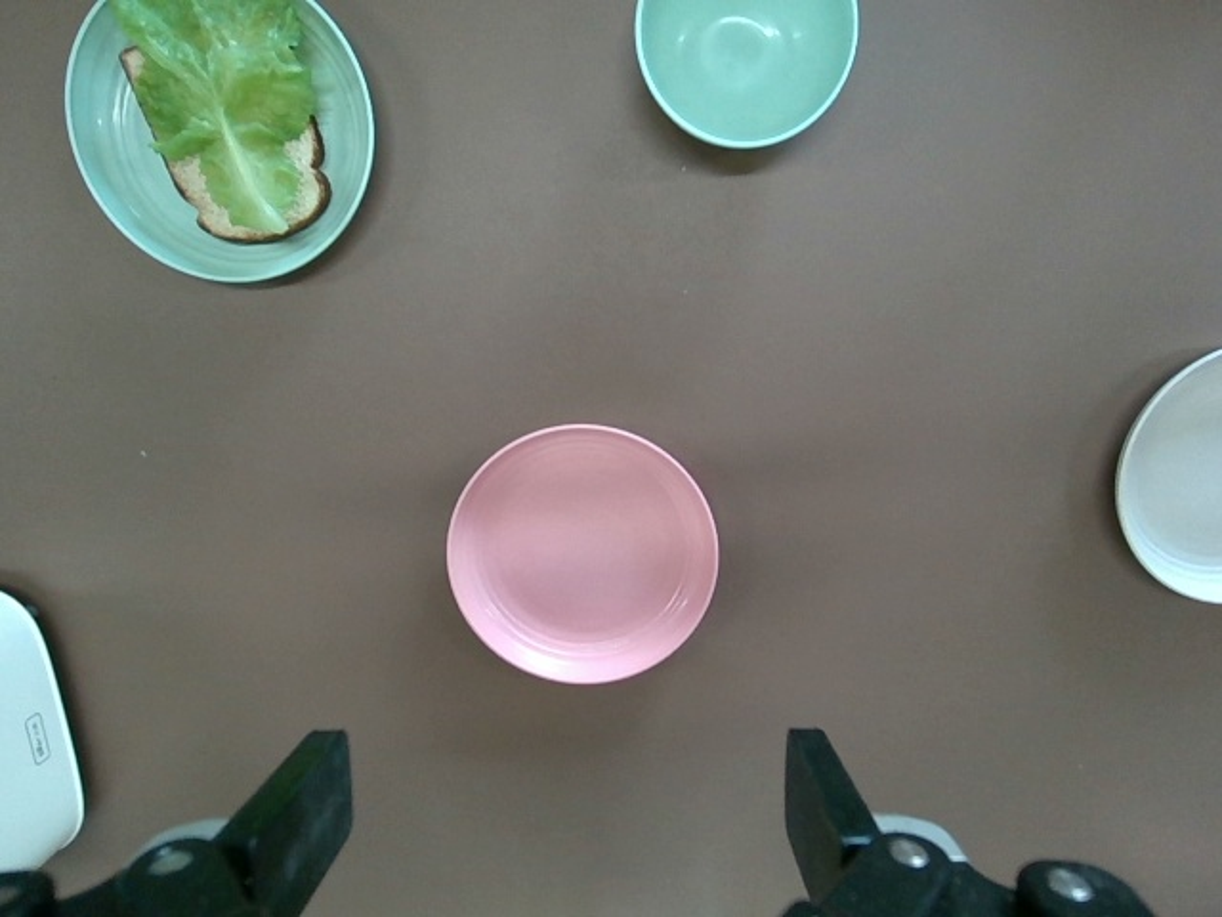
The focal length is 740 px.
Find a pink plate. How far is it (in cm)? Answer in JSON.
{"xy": [583, 533], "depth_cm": 55.8}
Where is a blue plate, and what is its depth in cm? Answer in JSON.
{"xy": [128, 182], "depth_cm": 49.7}
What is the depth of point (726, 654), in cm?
58.1
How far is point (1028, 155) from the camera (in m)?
0.505
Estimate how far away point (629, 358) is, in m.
0.534
